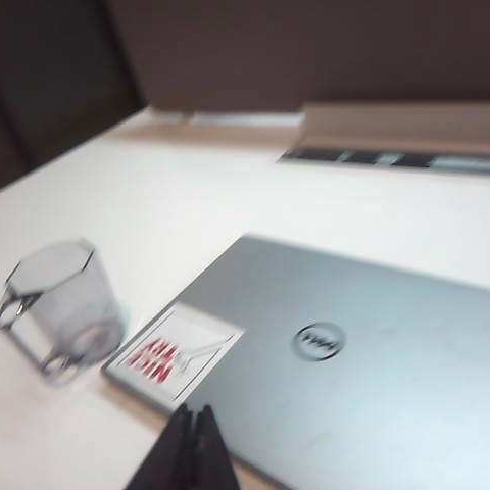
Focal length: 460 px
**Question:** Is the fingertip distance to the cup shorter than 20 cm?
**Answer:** No

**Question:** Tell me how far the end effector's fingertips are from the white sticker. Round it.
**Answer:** ~33 cm

